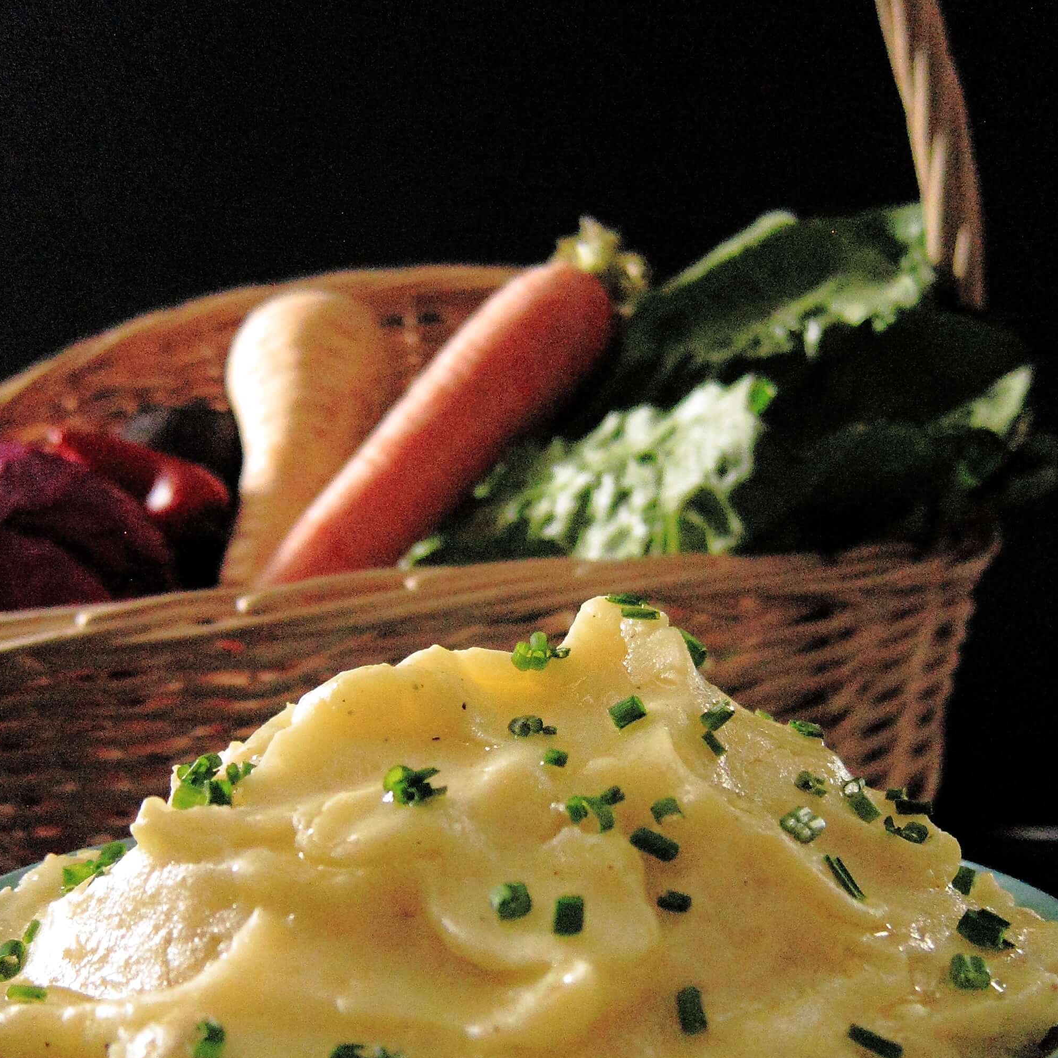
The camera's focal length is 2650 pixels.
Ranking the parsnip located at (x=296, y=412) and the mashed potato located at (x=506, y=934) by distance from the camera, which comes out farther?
the parsnip
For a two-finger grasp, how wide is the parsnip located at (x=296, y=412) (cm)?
around 3.7 centimetres
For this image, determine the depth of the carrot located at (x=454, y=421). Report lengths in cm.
around 60.5 centimetres
